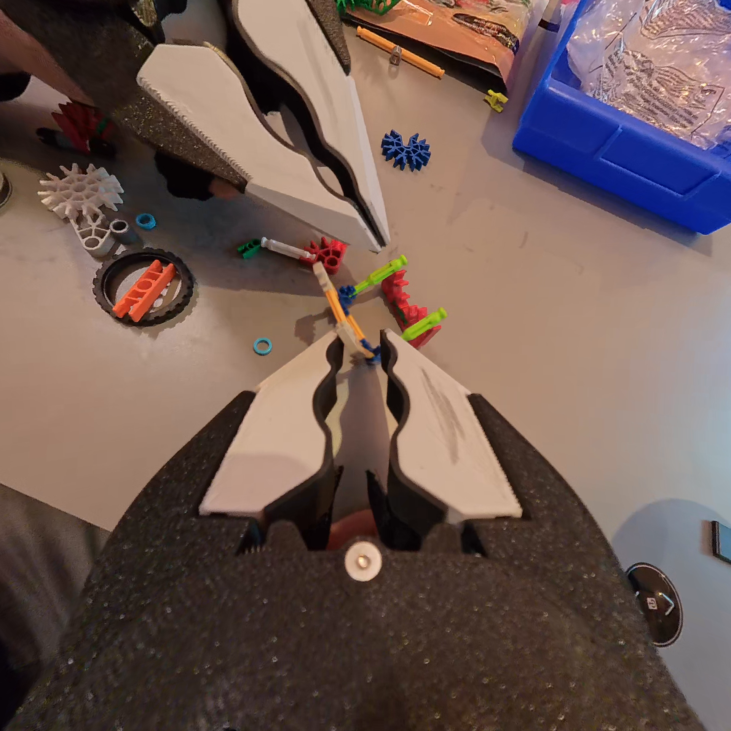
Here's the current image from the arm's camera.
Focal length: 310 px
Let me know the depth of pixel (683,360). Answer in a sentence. From the lens, pixel (683,360) is about 0.215 metres away.
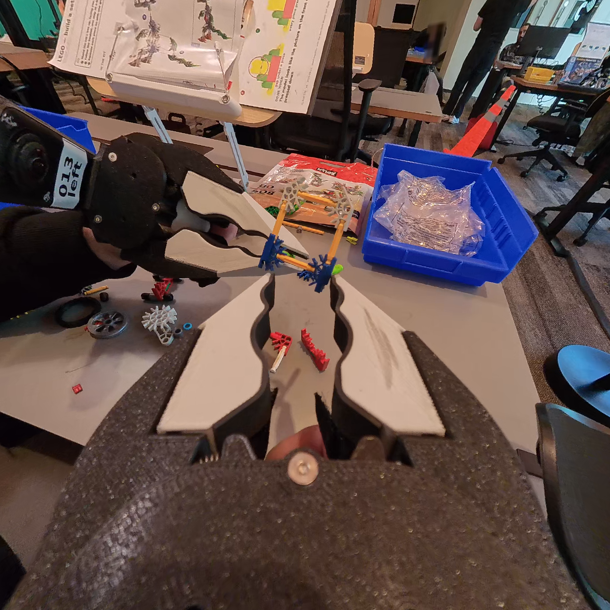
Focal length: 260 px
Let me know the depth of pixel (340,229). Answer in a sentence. From the lens, pixel (340,229) is about 0.142 metres away.
